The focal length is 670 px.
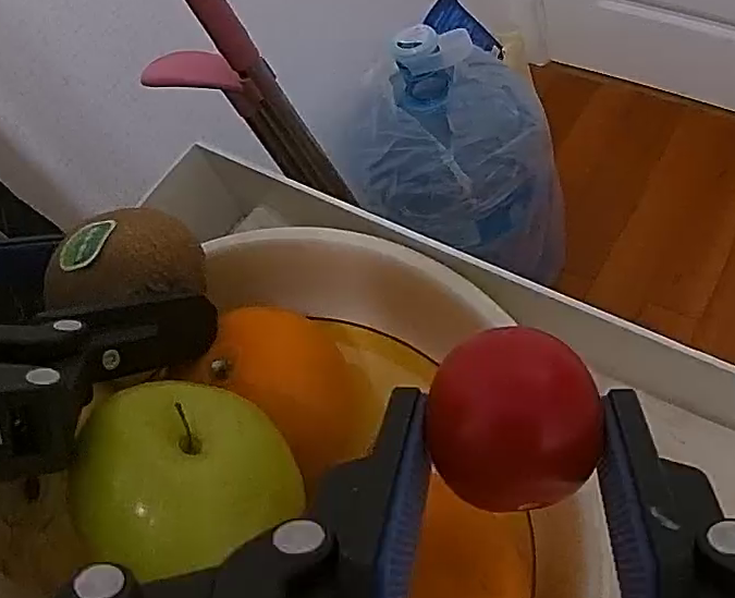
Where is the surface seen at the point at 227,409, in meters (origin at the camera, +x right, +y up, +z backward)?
(-0.030, -0.023, -0.140)

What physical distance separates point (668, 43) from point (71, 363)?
3.932 ft

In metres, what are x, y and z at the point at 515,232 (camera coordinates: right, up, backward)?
(0.189, 0.085, -0.840)

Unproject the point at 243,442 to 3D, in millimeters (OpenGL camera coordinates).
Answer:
(-26, -30, -135)

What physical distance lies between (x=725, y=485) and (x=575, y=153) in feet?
3.573

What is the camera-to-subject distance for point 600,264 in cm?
103.4

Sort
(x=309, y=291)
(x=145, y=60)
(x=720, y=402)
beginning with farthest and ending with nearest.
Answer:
(x=145, y=60) → (x=309, y=291) → (x=720, y=402)

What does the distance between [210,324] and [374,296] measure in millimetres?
54

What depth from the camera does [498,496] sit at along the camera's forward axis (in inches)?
4.14

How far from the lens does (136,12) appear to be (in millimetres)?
667

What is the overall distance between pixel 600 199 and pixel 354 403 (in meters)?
1.015

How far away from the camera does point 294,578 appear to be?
0.242 ft

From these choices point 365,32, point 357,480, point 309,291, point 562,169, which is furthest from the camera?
point 562,169

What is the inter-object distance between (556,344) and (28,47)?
2.181 feet

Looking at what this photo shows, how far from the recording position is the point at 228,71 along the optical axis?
418 millimetres

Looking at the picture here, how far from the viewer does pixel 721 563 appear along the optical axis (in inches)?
2.55

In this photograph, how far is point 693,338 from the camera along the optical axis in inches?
36.05

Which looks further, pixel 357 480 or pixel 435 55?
pixel 435 55

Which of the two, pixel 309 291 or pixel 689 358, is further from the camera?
pixel 309 291

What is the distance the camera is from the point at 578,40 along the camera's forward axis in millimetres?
1199

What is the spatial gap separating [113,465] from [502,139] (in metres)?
0.688

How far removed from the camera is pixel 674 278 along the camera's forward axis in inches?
38.38

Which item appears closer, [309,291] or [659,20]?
[309,291]
